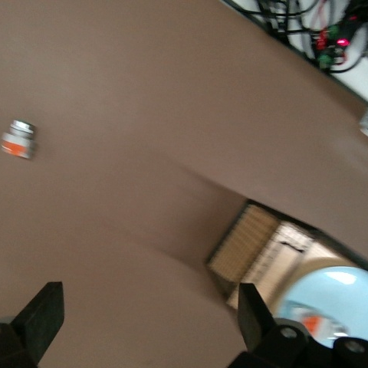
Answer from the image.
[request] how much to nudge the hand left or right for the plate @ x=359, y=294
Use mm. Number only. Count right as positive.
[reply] 289
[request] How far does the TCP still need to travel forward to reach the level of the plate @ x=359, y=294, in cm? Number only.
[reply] 26.1
